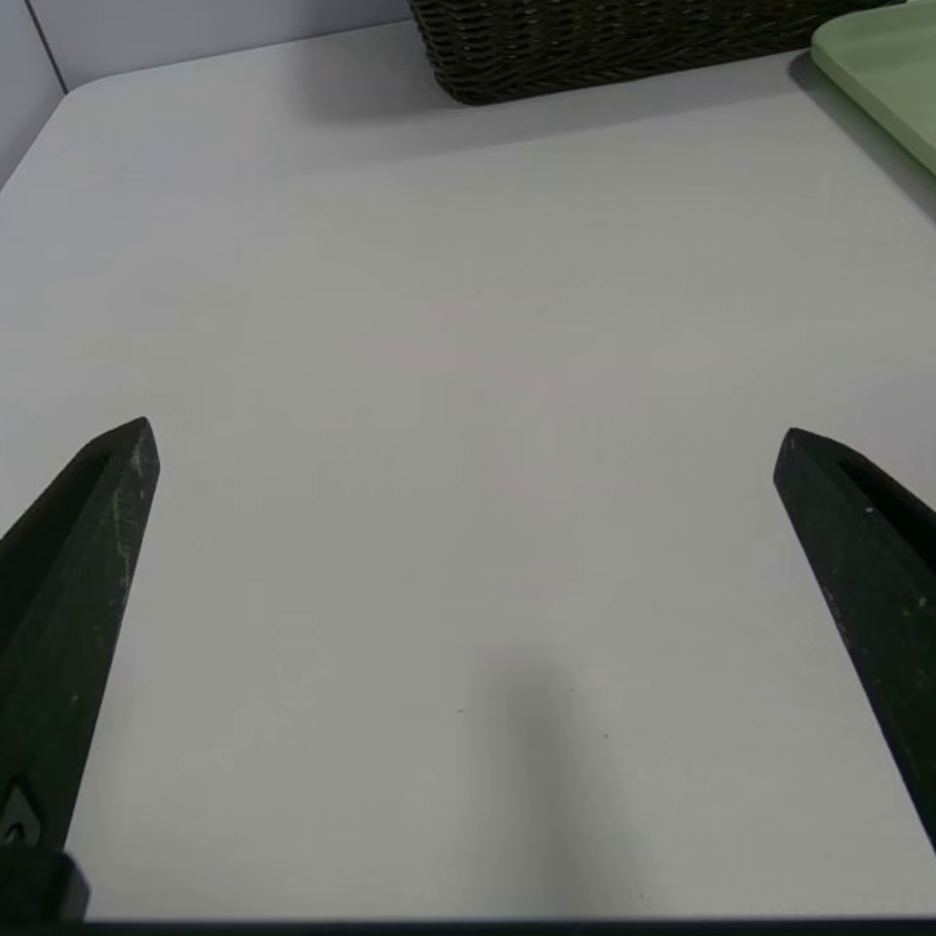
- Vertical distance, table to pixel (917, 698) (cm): 9
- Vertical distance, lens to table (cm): 18
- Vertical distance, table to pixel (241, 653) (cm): 0
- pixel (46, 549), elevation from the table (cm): 12
